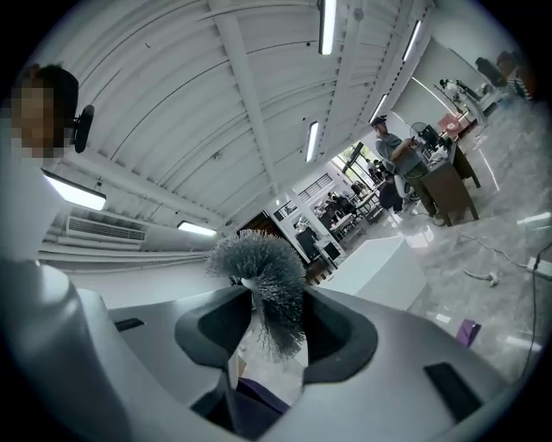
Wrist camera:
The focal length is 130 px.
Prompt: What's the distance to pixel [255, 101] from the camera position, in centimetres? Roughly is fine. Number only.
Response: 125

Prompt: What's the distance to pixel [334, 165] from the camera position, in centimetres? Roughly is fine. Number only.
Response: 504

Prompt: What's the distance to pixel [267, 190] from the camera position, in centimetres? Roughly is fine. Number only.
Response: 368

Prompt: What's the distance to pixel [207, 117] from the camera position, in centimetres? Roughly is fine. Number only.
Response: 123

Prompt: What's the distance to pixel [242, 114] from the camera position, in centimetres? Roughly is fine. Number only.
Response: 148

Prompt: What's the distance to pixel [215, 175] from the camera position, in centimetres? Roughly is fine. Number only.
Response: 209

